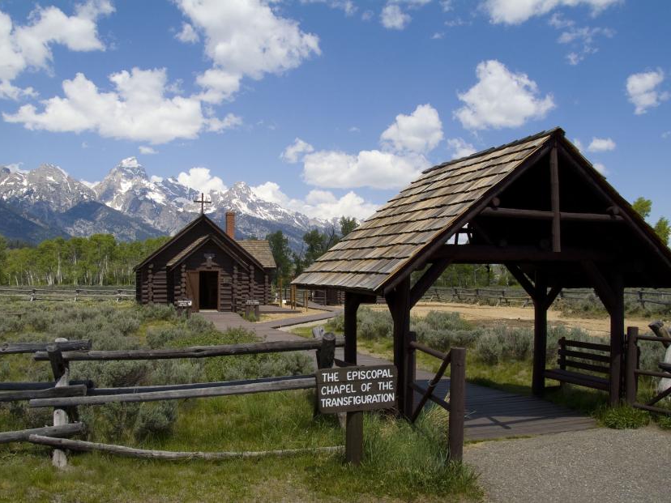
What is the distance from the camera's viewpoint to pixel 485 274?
3165 inches

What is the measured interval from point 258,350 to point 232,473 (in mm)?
1476

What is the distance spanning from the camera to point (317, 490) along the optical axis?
5328 millimetres

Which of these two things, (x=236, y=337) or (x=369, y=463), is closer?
(x=369, y=463)

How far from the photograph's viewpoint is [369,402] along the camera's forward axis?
18.5 feet

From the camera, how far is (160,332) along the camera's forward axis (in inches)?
614

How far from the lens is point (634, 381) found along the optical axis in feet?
26.9

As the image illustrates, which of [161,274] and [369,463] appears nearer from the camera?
[369,463]

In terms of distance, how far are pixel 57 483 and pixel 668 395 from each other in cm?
840

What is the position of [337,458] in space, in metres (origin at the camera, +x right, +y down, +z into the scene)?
(0.02, 2.29, 5.94)

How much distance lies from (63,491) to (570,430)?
6457mm

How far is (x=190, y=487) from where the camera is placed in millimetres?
5325

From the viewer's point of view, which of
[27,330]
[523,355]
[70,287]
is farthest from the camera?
[70,287]

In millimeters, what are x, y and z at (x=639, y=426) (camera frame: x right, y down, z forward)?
(4328, 2494, 7781)

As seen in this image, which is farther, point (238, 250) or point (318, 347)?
point (238, 250)

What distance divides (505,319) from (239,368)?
64.2 ft

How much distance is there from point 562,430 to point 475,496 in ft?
9.66

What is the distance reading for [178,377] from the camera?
29.5ft

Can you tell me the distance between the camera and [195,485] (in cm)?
537

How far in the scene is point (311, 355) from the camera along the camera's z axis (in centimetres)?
1356

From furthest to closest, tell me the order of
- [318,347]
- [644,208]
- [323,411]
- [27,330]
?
[644,208], [27,330], [318,347], [323,411]

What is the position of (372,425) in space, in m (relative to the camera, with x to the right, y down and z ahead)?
(0.44, 2.08, 6.44)

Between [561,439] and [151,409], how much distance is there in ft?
17.6
